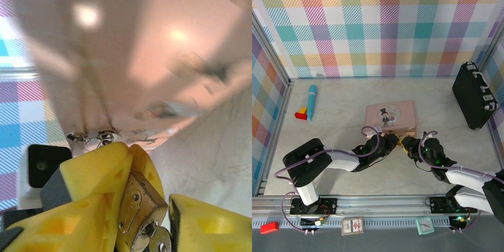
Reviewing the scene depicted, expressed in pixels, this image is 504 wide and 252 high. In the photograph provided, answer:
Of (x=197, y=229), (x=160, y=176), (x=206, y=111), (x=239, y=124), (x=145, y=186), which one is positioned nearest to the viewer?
(x=197, y=229)

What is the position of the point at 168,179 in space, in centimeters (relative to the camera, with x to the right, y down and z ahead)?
(5.6, 6.9, 26.7)

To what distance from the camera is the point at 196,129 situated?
0.203 meters

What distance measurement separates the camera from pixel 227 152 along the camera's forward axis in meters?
0.169

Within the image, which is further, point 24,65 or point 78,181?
point 24,65

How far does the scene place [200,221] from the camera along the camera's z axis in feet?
0.225

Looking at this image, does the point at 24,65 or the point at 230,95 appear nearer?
the point at 230,95

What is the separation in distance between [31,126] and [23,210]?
69.8cm

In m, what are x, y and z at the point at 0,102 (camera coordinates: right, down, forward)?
(-0.464, -0.089, 0.775)

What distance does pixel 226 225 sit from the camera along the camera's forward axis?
67mm

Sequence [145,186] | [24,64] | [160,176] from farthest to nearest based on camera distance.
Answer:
[24,64], [160,176], [145,186]

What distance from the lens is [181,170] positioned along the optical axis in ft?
0.775

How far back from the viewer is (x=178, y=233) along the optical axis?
2.93 inches

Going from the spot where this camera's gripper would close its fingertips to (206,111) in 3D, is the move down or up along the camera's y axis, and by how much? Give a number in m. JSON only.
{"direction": "up", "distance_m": 0.048}

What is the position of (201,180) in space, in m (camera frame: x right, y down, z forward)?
(0.076, 0.055, 0.205)

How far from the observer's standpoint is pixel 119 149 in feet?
0.368

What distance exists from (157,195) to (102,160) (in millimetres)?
33

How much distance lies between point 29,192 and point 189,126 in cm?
16.0

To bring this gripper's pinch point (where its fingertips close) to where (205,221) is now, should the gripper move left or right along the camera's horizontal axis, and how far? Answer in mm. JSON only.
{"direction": "right", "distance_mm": 23}

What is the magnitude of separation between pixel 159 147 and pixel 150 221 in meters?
0.191

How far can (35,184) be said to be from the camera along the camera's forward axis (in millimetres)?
166

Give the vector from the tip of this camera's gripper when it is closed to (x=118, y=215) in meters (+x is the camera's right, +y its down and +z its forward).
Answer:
(-0.009, 0.011, 0.013)

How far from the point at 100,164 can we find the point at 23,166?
0.102 m

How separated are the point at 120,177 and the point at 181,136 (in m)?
0.141

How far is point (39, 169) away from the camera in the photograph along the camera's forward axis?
0.575ft

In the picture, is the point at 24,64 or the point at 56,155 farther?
the point at 24,64

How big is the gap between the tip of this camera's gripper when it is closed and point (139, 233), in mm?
15
